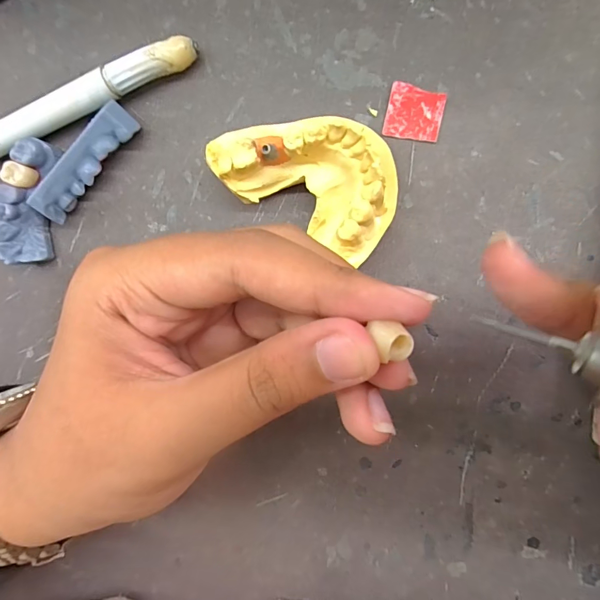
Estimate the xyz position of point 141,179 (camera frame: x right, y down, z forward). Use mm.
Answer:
(-66, -50, 164)

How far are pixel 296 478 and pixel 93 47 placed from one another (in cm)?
19.8

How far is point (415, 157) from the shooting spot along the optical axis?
0.491 ft

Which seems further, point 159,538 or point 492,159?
point 159,538

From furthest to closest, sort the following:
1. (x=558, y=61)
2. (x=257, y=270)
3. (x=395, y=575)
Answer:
(x=395, y=575) → (x=558, y=61) → (x=257, y=270)

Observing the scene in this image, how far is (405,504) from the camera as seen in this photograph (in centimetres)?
16.0

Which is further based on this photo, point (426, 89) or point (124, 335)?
point (426, 89)

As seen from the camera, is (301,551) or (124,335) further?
(301,551)

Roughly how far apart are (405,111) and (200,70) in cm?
8.3

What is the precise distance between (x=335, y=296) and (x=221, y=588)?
6.42 inches

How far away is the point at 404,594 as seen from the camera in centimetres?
16.3

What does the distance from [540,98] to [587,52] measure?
0.021 m

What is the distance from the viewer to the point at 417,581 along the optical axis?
0.162 metres

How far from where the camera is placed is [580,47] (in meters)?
0.139

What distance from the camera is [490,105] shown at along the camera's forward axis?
0.144m

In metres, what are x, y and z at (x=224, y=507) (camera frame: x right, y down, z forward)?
(-0.033, 0.090, 0.171)

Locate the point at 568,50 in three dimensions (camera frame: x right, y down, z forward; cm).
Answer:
(9.5, -8.9, 14.0)

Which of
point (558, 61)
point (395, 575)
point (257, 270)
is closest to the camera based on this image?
point (257, 270)

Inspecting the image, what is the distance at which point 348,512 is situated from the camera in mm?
164

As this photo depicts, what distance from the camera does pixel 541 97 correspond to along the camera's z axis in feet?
0.465

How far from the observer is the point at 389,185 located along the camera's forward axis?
0.138m

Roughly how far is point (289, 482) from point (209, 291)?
0.364 feet

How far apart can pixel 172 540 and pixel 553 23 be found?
255 millimetres
